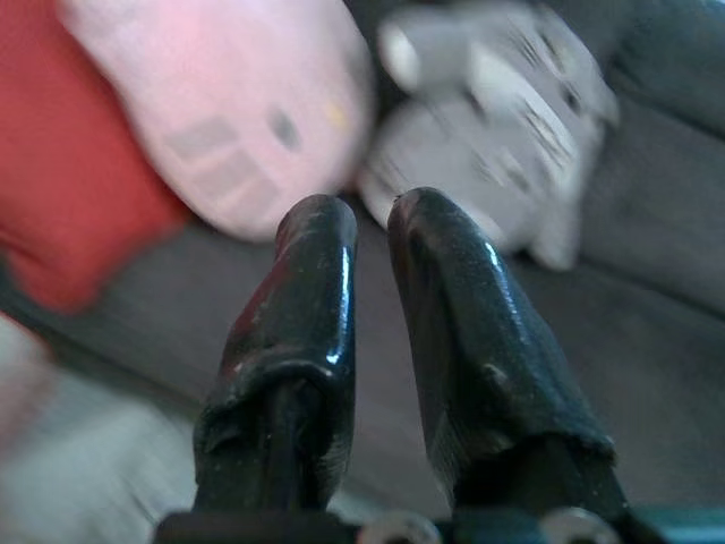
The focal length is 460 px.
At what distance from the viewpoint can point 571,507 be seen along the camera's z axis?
0.081 metres

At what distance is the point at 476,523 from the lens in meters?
0.068

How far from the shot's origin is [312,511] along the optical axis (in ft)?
0.231

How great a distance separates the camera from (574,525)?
7.4cm

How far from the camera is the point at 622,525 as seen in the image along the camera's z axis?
7.2 cm

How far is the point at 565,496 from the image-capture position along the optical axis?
83 millimetres

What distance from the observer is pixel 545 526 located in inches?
2.88

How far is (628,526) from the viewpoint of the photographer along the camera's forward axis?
0.071 m

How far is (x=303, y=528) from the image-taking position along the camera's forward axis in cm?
6.1
